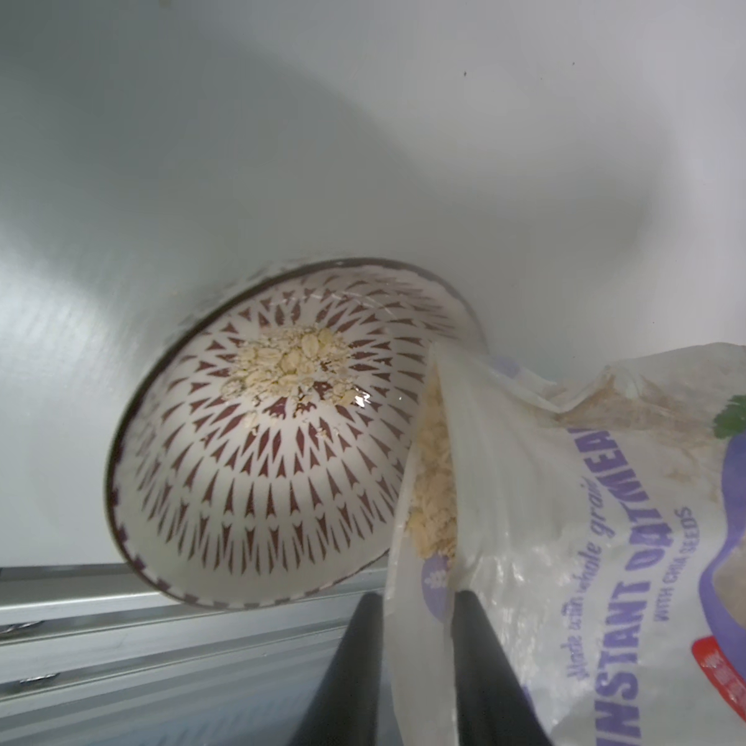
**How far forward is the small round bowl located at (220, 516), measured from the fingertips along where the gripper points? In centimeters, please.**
Still 4.1cm.

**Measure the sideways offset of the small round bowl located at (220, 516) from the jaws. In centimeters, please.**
Roughly 6.5cm left.

